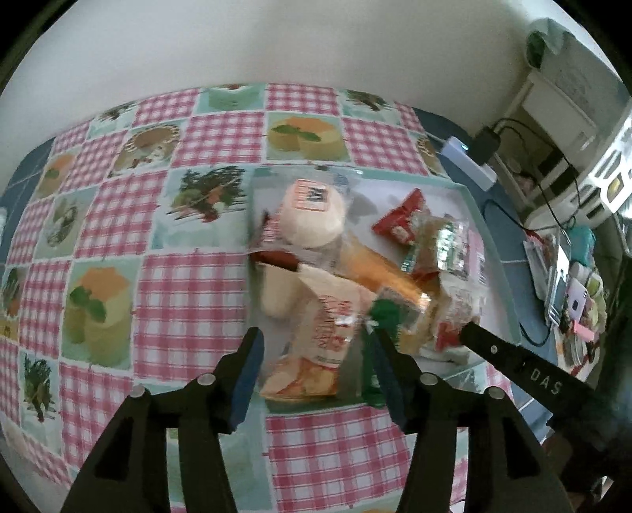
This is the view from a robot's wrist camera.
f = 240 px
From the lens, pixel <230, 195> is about 25.5 centimetres away.
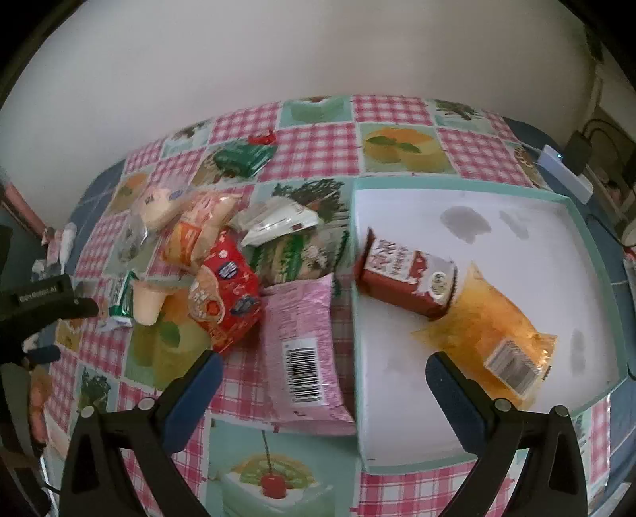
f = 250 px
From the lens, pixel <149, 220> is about 23.5 centimetres away.
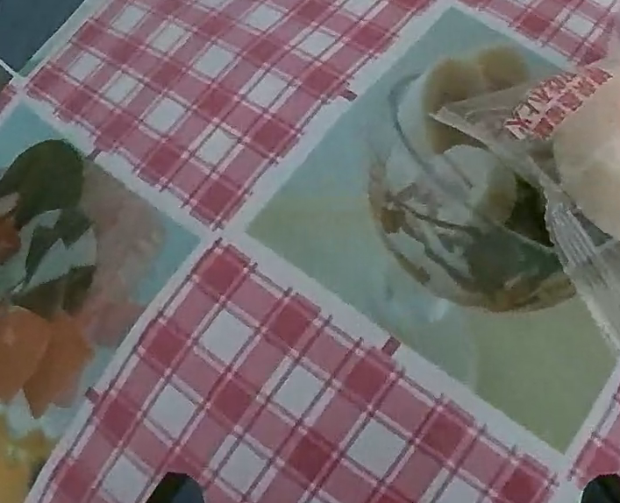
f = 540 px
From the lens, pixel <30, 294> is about 16.9 centimetres away.
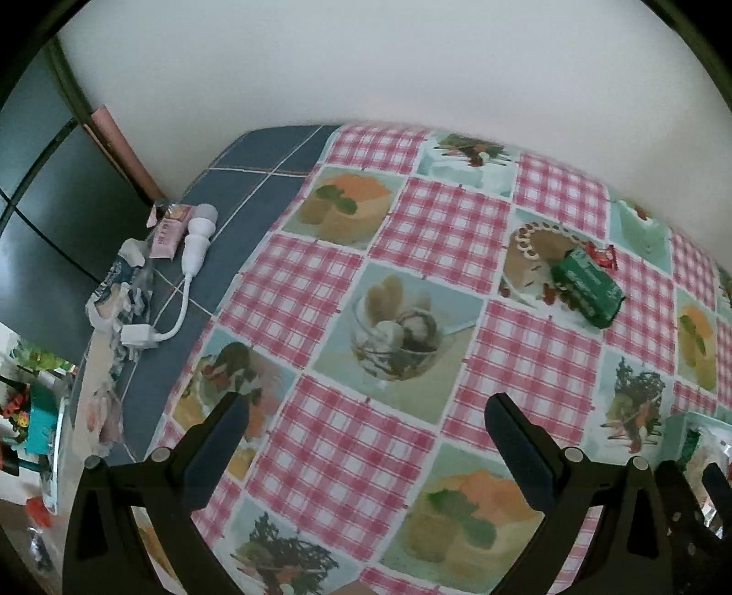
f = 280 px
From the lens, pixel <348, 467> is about 19.7 centimetres away.
